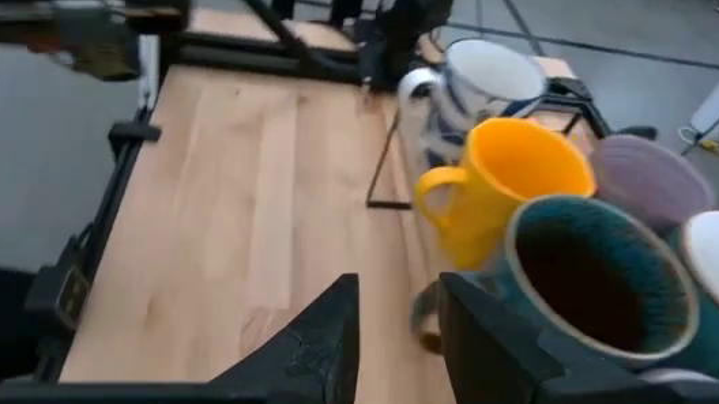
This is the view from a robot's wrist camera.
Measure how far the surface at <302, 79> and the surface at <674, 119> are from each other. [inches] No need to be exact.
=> Roughly 112in.
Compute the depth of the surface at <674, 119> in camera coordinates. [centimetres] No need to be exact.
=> Roughly 268cm.
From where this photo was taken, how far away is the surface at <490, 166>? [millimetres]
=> Roughly 332mm.
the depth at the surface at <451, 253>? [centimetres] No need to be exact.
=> Roughly 34cm.
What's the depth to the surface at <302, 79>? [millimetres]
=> Roughly 729mm.
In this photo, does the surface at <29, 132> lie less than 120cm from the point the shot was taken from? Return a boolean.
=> False
